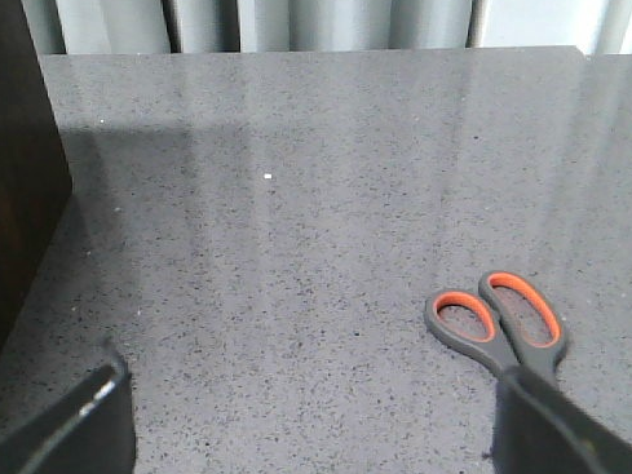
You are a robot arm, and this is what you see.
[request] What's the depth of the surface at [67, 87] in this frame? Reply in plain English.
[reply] That's 630 mm.
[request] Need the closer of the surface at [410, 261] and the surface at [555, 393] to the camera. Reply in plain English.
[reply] The surface at [555, 393] is the nearer one.
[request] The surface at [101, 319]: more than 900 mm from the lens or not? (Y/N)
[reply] N.
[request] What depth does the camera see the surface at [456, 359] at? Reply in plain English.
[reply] Maybe 368 mm.
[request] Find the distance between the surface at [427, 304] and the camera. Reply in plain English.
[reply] Estimated at 392 mm.
